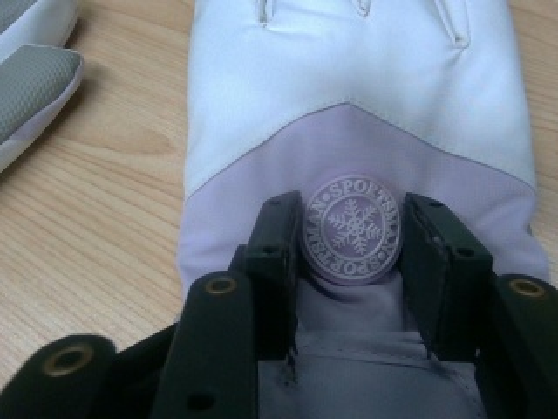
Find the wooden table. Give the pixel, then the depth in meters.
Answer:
[93, 217], 0.143 meters

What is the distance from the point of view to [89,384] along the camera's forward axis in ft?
0.169

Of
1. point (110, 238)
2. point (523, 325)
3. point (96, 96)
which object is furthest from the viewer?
point (96, 96)

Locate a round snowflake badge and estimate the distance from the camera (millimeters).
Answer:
(354, 229), 84 millimeters

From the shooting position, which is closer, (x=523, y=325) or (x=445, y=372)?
(x=523, y=325)

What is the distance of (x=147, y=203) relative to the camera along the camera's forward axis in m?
0.141

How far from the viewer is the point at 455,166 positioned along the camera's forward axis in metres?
0.088

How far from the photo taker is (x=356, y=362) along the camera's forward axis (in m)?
0.080

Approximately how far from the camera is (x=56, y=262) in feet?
0.453

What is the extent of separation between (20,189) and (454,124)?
15.5cm

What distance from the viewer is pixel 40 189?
151mm

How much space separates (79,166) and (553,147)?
0.174 m

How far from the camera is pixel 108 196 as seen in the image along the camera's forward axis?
5.71 inches

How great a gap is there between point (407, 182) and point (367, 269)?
0.023 metres

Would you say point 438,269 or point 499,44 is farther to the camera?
point 499,44

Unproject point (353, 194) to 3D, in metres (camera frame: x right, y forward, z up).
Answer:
(0.017, 0.084, 0.003)

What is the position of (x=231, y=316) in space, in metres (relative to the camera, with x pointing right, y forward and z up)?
(-0.007, 0.060, -0.017)

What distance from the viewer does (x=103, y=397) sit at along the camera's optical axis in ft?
0.168
